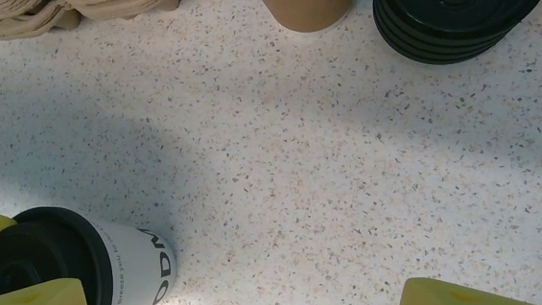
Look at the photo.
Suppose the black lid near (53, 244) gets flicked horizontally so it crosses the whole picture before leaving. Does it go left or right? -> Right
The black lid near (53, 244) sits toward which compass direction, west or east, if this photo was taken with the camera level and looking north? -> West
